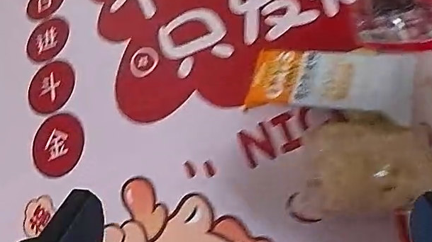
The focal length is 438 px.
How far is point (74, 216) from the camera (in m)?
0.10
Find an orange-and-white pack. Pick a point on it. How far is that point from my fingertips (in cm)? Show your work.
Where the fingertips would meet: pixel (250, 194), depth ≈ 13.1 cm
Orange-and-white pack: pixel (328, 80), depth ≈ 30.1 cm
Ahead = object depth - fingertip depth = 30.1 - 13.1 = 17.0 cm
Right of the fingertips ≈ 5.4 cm
Down from the fingertips ≈ -3.4 cm
Straight-line distance = √(ahead² + right² + down²) = √(17.0² + 5.4² + (-3.4)²) = 18.2 cm
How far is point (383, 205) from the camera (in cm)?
25.3
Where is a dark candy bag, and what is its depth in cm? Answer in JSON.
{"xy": [393, 15], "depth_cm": 35.0}
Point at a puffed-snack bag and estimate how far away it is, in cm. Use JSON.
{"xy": [365, 170], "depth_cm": 25.0}
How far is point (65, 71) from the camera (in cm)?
40.2
